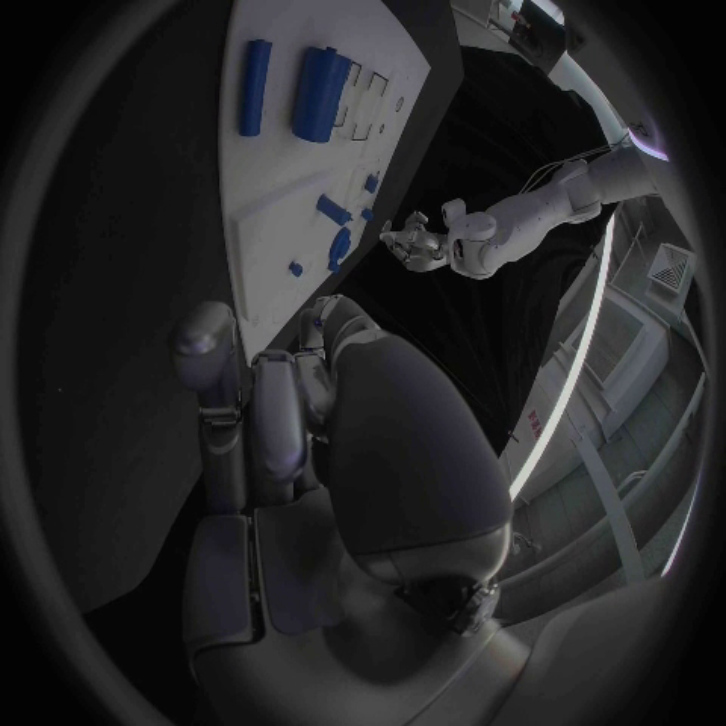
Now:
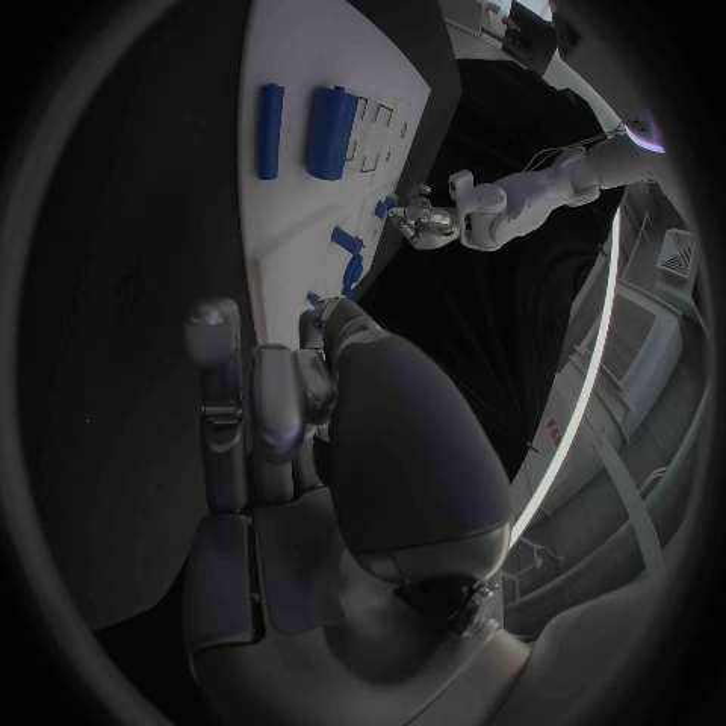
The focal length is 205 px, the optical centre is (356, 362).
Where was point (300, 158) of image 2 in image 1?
[286, 118]
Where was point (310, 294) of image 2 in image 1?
[293, 263]
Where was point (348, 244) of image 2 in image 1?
[335, 214]
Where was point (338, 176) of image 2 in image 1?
[326, 139]
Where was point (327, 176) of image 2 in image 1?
[314, 138]
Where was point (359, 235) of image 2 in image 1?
[347, 207]
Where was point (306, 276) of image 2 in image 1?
[289, 243]
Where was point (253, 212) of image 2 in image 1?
[233, 171]
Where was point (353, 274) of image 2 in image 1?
[339, 248]
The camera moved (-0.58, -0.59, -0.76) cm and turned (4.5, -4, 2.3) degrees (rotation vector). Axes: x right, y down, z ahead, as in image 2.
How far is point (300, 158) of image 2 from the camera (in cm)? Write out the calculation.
Match in image 1: (286, 118)
Lens distortion: too large to triangulate
Depth by eye ≈ 13.3 cm
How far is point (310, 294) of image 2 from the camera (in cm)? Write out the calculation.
Match in image 1: (293, 263)
Lens distortion: too large to triangulate
Depth by eye ≈ 25.4 cm
